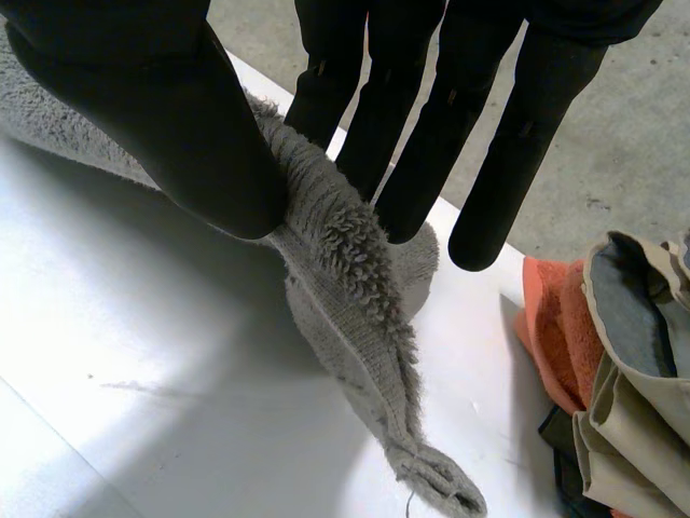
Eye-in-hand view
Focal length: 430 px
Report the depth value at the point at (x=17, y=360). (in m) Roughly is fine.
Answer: 0.17
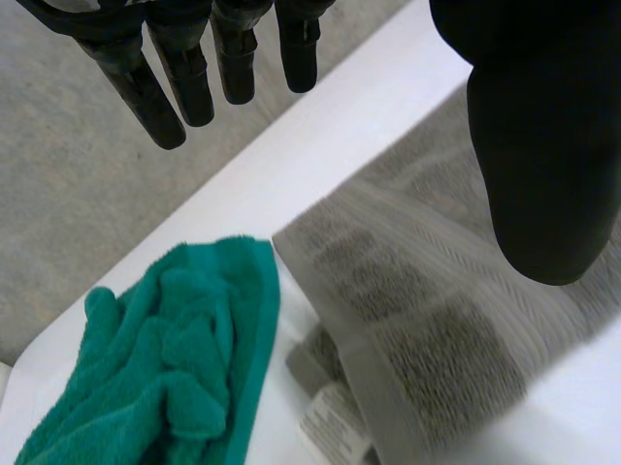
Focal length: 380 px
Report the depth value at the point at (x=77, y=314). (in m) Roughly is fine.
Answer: 0.56
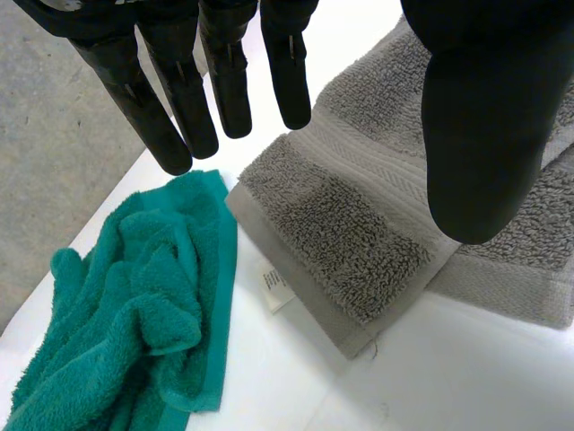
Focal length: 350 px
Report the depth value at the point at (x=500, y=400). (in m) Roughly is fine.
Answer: 0.14
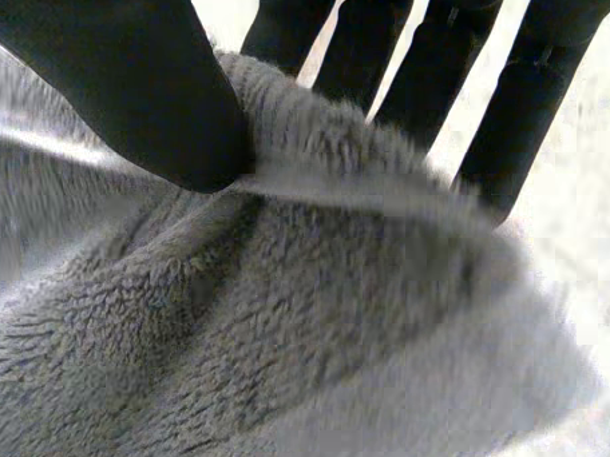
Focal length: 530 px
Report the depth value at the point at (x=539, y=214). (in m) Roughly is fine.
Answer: 0.62
